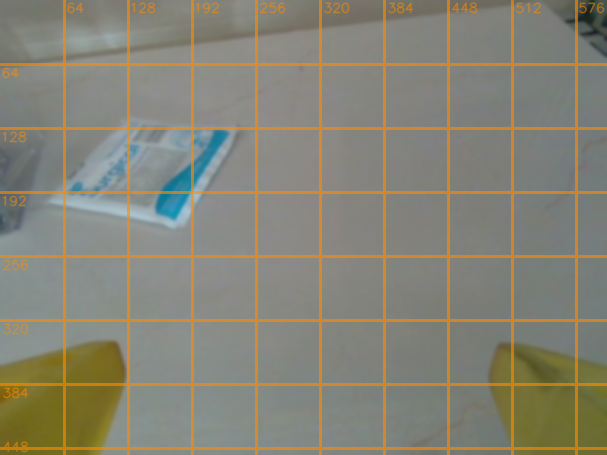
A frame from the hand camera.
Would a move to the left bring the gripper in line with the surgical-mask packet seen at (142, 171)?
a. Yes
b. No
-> a.
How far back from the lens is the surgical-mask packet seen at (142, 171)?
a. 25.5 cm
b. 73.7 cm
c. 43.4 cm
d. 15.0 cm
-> a.
